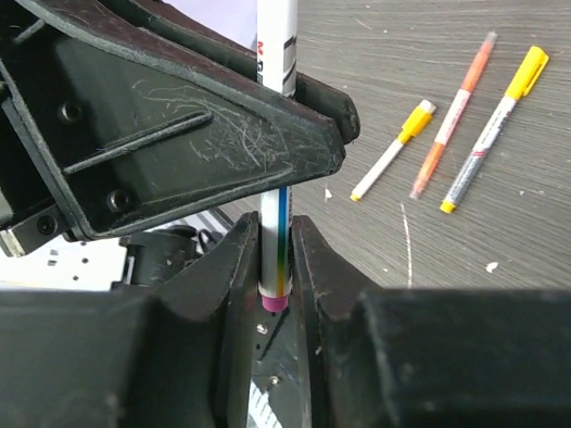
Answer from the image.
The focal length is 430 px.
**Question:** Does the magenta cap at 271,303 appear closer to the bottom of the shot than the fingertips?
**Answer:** yes

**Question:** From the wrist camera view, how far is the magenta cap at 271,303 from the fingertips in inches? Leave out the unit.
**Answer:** 1.1

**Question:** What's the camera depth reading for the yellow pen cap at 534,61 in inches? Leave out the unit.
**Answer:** 12.4

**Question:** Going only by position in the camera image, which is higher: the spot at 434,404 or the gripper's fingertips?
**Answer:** the gripper's fingertips

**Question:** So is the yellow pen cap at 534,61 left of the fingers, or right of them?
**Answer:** right

